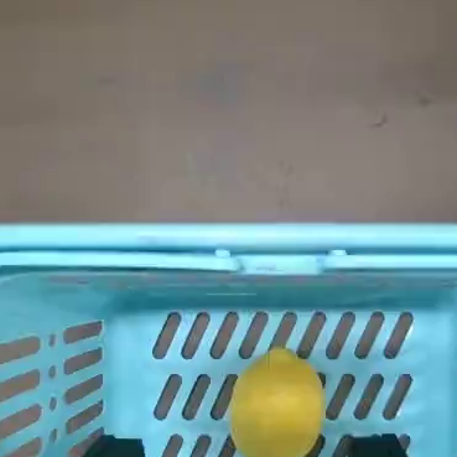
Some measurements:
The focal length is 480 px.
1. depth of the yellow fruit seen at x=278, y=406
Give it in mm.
~306 mm
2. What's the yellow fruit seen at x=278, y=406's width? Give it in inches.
~2.8 in
